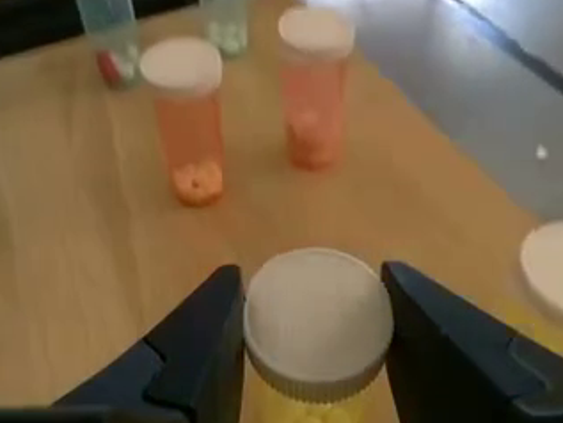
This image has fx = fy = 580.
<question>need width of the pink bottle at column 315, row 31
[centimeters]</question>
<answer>Best guess: 2.2 centimeters.</answer>
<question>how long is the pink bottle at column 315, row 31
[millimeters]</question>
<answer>I'd say 64 millimeters.</answer>
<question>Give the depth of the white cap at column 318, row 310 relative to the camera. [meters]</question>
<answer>About 0.092 meters.</answer>
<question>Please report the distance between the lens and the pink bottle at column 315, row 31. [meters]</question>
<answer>0.197 meters.</answer>
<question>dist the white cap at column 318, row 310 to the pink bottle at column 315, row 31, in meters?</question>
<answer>About 0.128 meters.</answer>
